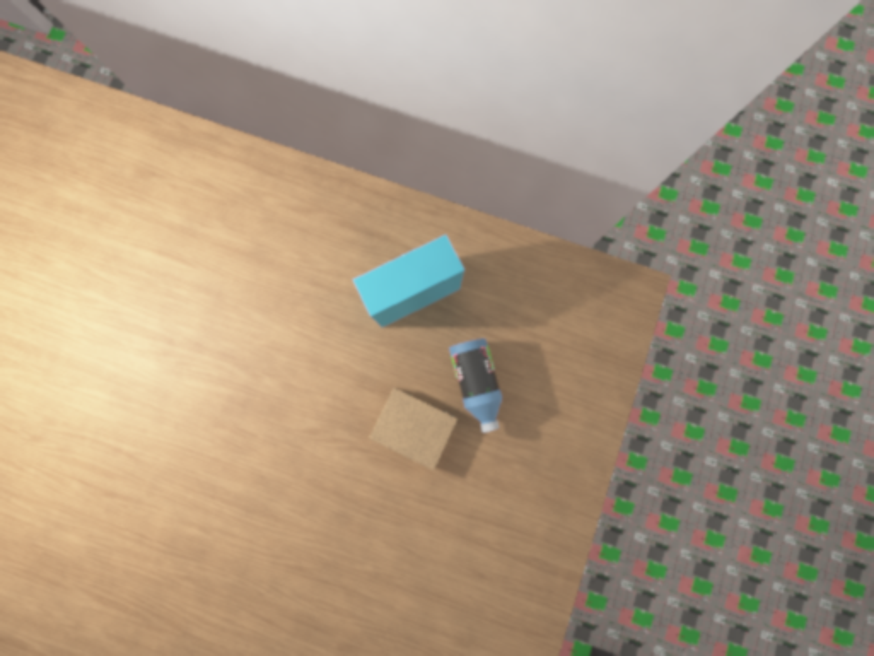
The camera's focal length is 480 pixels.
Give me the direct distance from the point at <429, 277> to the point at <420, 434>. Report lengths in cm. 28
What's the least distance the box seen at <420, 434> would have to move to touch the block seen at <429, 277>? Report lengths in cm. 11
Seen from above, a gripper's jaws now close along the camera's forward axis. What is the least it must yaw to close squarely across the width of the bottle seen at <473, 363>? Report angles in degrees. 75
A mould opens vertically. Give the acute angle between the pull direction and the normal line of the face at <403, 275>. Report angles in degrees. 0
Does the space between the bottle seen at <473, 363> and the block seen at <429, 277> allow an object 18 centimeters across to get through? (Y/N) N
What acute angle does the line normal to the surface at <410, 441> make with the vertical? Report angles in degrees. 0
